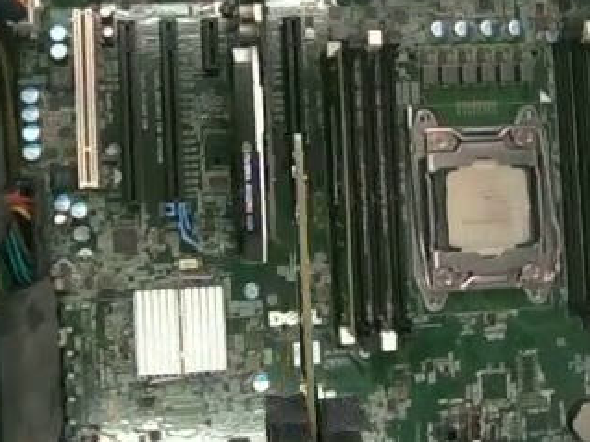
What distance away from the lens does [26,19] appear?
32.5cm

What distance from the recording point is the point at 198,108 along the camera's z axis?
36.2 centimetres

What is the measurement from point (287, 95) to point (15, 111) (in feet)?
0.438

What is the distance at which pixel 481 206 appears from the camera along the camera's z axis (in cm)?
37.7

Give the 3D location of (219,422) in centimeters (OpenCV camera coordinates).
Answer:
(-3.8, 9.9, 37.2)

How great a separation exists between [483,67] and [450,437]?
7.48 inches

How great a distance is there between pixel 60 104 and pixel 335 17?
145 mm

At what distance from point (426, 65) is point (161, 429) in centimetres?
22.5

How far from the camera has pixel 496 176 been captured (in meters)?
0.378

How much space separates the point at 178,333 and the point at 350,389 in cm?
9.2

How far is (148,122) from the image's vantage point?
0.359 m

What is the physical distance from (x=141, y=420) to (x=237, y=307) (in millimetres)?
72

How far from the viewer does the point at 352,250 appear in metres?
0.373

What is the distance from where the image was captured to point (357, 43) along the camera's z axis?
1.156ft

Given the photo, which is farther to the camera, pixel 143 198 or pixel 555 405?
pixel 555 405

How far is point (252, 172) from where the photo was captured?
0.298 metres

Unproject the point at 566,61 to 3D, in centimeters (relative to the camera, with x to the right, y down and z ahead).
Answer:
(14.3, -8.4, 38.5)

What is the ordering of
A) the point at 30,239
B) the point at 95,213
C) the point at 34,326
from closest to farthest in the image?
the point at 34,326 < the point at 30,239 < the point at 95,213

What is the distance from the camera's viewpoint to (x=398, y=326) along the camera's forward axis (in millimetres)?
372

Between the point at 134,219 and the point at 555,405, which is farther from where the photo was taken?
the point at 555,405

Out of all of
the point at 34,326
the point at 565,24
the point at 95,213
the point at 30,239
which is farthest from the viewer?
the point at 565,24

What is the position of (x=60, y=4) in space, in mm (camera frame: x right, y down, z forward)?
(-116, -107, 350)

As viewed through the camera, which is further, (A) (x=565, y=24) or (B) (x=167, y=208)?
(A) (x=565, y=24)
